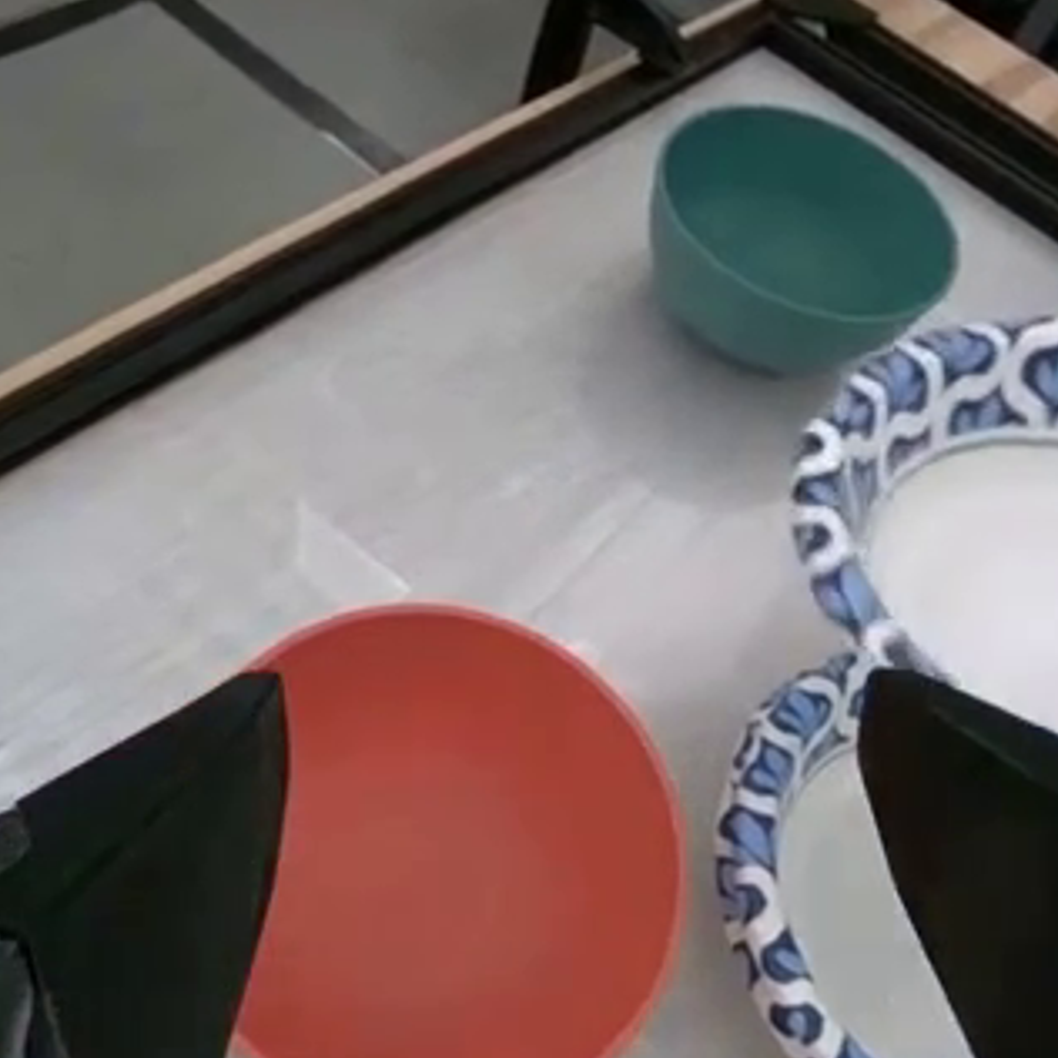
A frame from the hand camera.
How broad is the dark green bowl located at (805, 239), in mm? 152mm
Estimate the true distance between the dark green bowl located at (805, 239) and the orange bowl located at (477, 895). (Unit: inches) 16.2in
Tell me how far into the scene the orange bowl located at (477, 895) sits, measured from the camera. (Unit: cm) 36.9cm
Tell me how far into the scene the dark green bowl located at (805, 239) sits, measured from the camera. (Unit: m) 0.600m
